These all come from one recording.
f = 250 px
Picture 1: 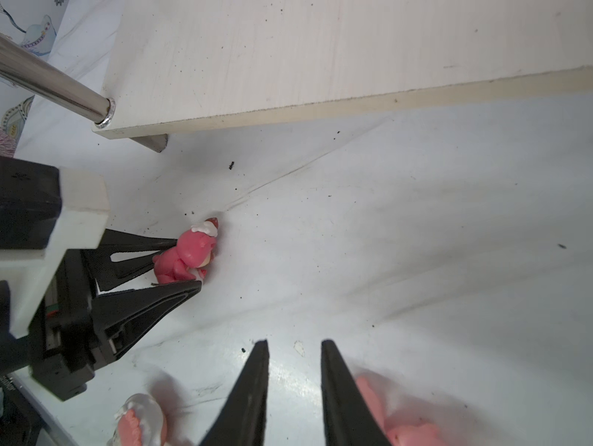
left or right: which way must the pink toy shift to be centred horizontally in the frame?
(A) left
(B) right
B
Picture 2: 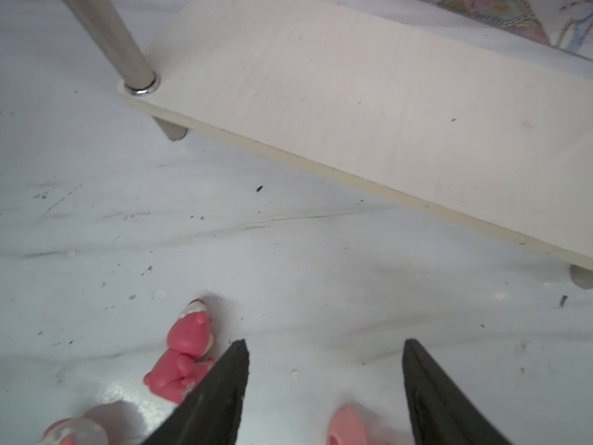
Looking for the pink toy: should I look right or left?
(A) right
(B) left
B
